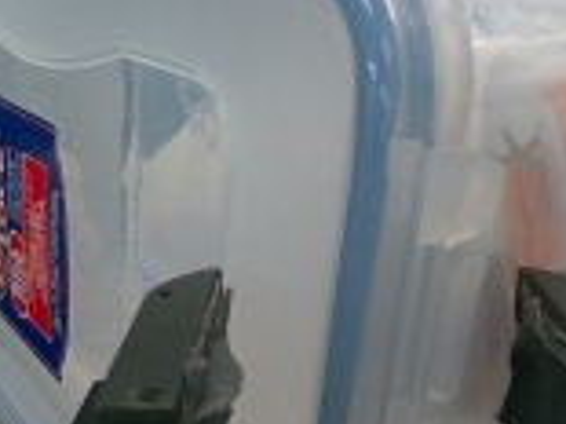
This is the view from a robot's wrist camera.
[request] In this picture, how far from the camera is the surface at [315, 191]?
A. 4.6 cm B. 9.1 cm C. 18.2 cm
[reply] B
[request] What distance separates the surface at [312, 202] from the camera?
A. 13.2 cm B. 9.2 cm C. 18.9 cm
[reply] B
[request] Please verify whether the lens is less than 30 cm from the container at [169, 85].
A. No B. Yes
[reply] B
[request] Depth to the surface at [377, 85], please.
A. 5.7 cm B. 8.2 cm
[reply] B
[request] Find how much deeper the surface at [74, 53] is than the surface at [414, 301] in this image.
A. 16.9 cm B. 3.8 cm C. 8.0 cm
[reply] C
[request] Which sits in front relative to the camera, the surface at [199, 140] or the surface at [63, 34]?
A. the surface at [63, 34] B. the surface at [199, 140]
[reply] B
